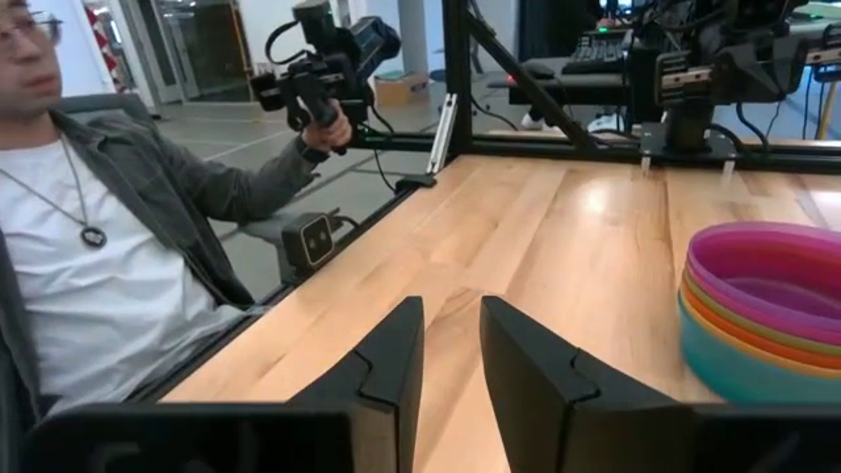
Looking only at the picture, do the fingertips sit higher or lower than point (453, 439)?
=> higher
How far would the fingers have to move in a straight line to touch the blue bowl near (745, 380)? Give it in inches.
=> 9.4
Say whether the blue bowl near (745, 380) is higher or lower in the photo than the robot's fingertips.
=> lower
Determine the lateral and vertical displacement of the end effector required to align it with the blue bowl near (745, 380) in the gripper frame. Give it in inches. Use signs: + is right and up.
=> [7.2, -4.3]
